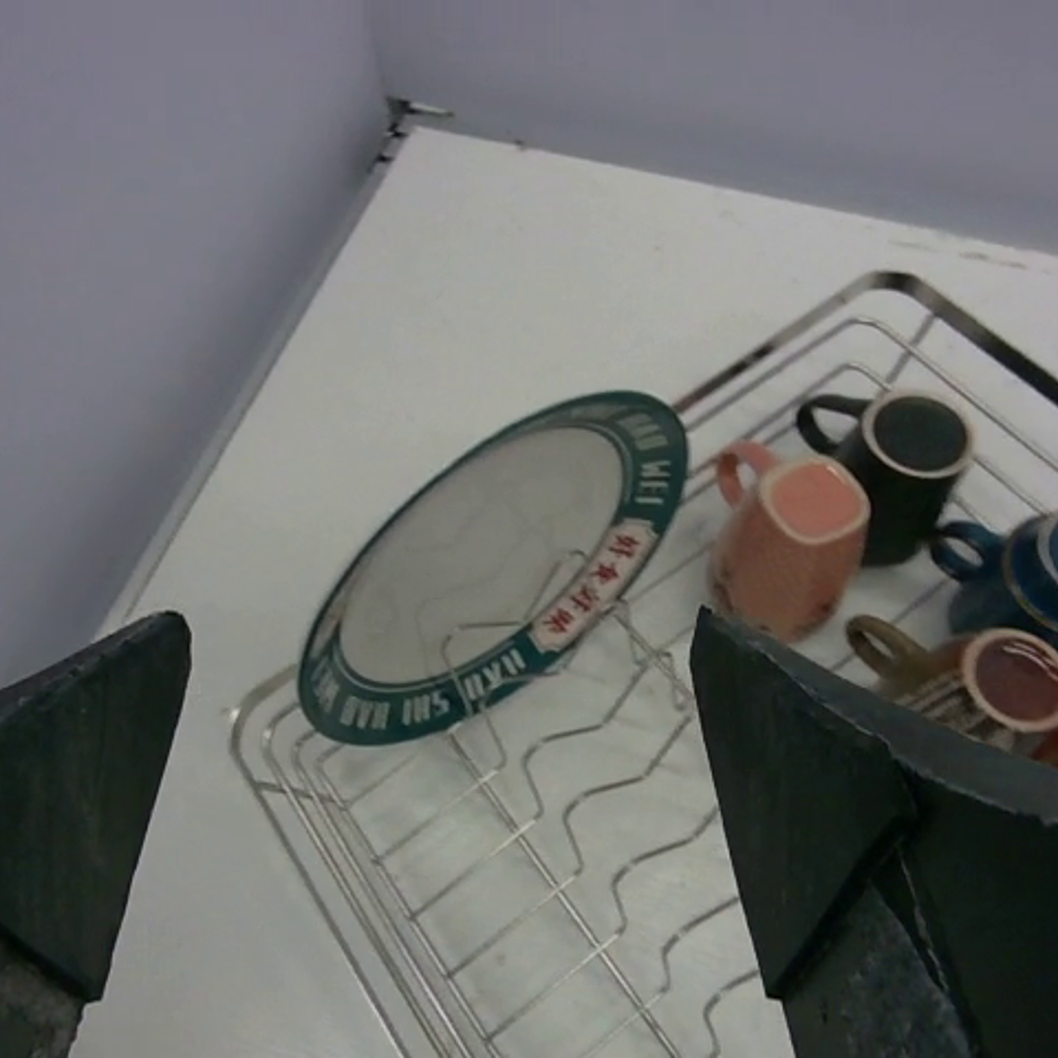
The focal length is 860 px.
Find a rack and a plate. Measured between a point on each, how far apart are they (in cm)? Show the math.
Rack: pixel (516, 871), depth ≈ 41.6 cm
Plate: pixel (481, 583), depth ≈ 39.6 cm
Difference across the image ≈ 14.2 cm
Depth difference = 41.6 - 39.6 = 2.0 cm
Straight-line distance = sqrt(difference across the image^2 + depth difference^2) = sqrt(14.2^2 + 2.0^2) = 14.3 cm
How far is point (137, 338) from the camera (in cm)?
50.1
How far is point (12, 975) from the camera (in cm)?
9.3
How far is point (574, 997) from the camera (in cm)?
39.0
